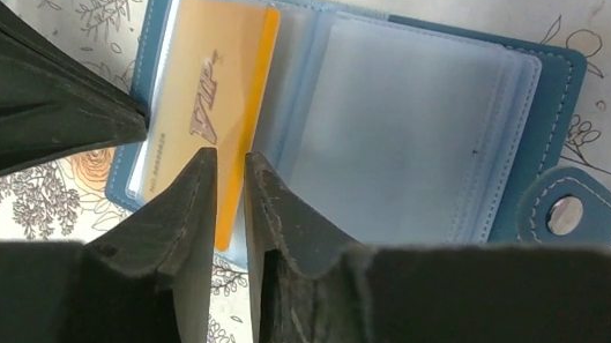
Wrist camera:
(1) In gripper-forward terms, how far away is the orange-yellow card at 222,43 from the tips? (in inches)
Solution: 2.2
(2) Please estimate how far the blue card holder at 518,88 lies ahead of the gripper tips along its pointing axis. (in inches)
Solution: 0.7
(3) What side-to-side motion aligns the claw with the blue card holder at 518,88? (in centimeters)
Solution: 8.7 to the right
